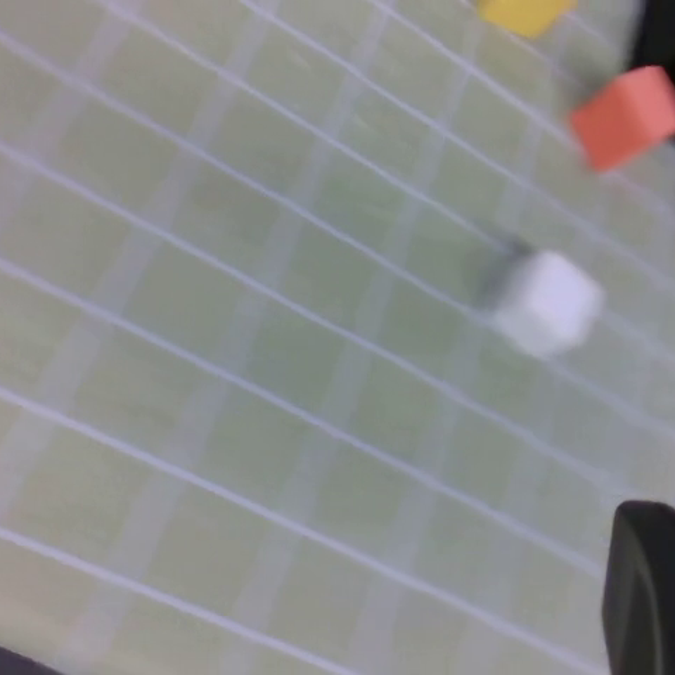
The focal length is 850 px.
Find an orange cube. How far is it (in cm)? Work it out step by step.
Location: (639, 111)
Endpoints: (610, 84), (645, 150)
Apparent size = sqrt((645 - 610)^2 + (150 - 84)^2) = 75 px
True size: about 3.9 cm
Distance from the camera = focal length * true size / apparent size = 850 * 3.9 / 75 = 44.2 cm
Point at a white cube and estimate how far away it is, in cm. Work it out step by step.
Location: (547, 308)
Endpoints: (524, 351), (570, 262)
Apparent size = sqrt((570 - 524)^2 + (351 - 262)^2) = 100 px
True size: about 4.5 cm
Distance from the camera = focal length * true size / apparent size = 850 * 4.5 / 100 = 38.2 cm
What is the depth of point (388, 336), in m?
0.364
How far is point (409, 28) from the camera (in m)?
0.429
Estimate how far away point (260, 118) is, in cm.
36.9
